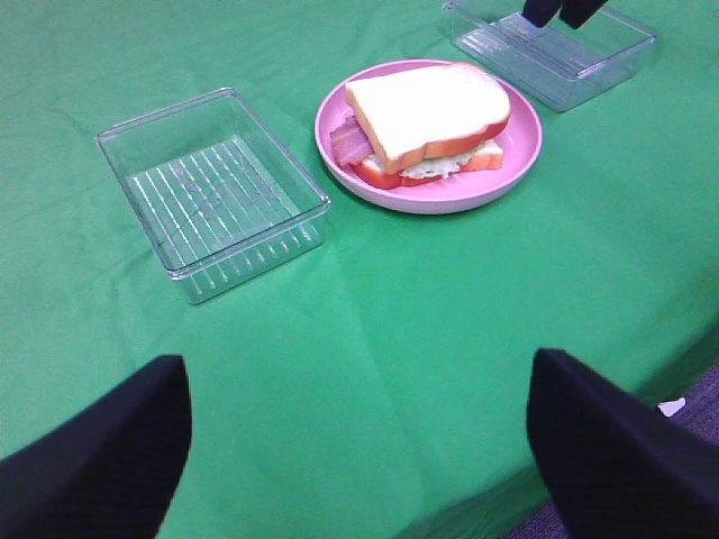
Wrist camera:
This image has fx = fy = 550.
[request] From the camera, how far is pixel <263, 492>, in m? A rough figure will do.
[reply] Relative to the camera, pixel <263, 492> sits at a depth of 0.34 m.
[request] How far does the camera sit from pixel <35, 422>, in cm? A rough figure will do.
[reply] The distance from the camera to pixel <35, 422> is 37 cm.
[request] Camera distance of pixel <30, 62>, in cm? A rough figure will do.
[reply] Measured from the camera, pixel <30, 62> is 66 cm away.
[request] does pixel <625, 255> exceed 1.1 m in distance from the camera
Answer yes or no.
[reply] no
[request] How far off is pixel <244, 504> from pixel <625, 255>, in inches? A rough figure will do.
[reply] The 3D distance between pixel <625, 255> and pixel <244, 504> comes to 14 in.
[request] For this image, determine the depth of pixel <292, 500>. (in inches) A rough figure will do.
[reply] Pixel <292, 500> lies at roughly 13 in from the camera.
